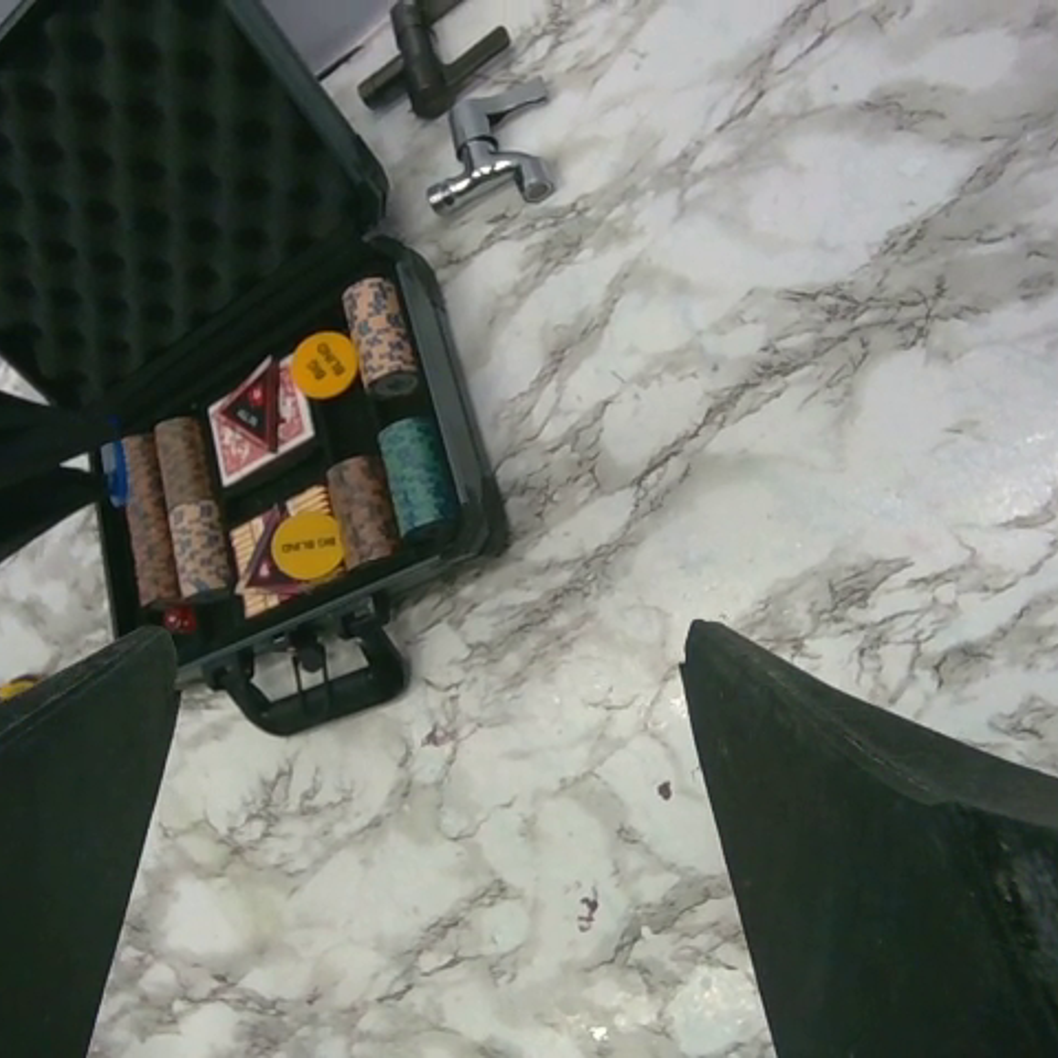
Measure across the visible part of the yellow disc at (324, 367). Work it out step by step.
Real size ≈ 4.6 cm
Edge pixels: (324, 333), (324, 397)
Apparent size = 397 - 333 = 64 px
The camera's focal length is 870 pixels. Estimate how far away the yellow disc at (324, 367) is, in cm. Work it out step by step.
Depth = focal length * real size / apparent size = 870 * 4.6 / 64 = 62.5 cm
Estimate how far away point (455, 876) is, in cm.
52.6
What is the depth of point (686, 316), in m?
0.485
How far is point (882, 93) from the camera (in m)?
0.440
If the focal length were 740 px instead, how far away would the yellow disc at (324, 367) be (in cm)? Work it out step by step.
Depth = focal length * real size / apparent size = 740 * 4.6 / 64 = 53.2 cm
